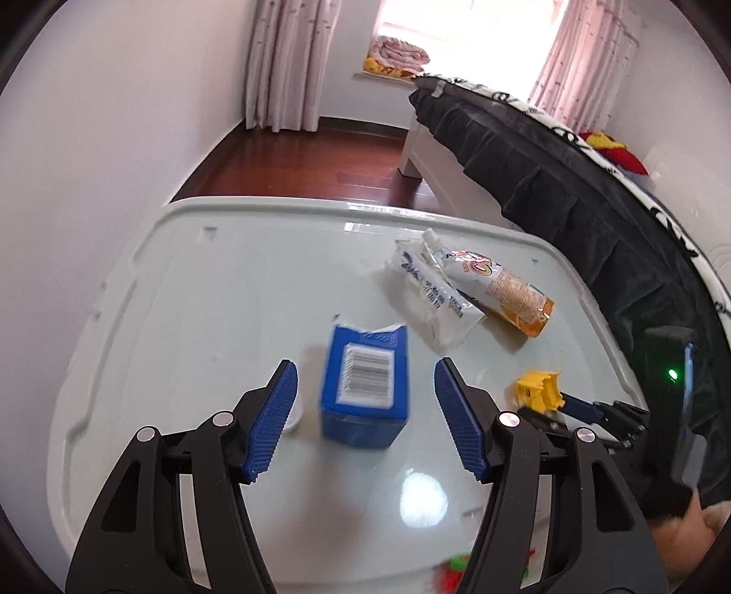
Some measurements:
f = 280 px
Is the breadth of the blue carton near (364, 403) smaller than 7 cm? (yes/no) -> Yes.
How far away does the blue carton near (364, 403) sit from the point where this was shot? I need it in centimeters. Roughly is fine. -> 14 cm.
